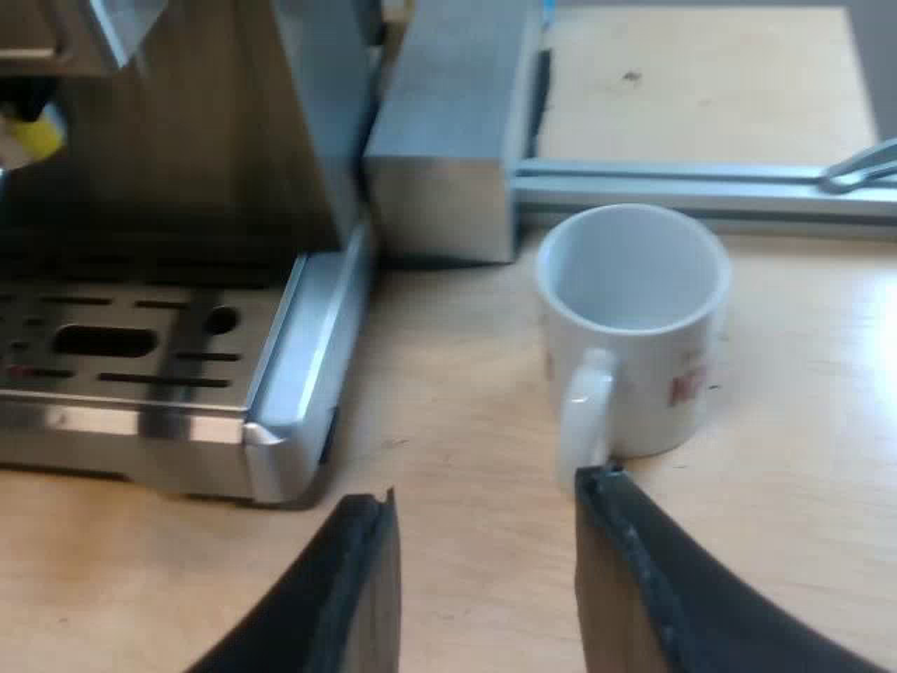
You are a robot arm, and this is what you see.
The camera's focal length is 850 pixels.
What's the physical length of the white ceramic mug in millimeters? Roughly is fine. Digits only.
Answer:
119
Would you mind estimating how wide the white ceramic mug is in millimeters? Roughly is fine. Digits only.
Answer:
73
